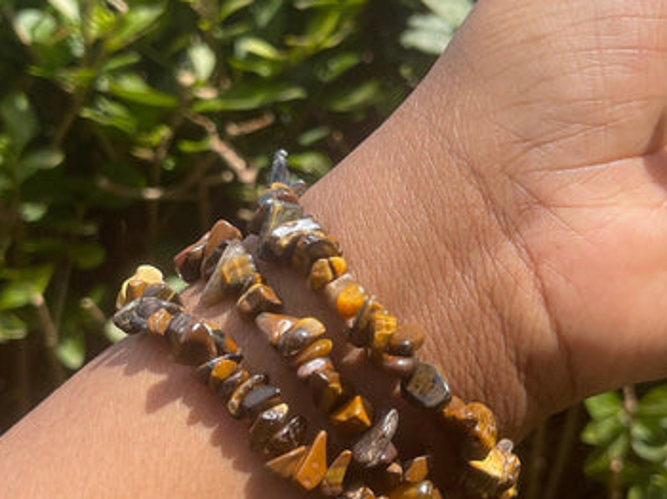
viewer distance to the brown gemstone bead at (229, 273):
26.2 centimetres
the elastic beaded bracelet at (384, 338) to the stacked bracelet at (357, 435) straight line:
1.7 centimetres
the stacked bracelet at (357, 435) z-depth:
25.4 centimetres
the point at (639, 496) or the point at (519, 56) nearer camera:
the point at (519, 56)
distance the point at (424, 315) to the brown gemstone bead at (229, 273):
3.6 centimetres
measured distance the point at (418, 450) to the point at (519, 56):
7.5 centimetres
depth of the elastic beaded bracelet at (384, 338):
25.3 centimetres
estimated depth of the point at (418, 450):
26.2 centimetres
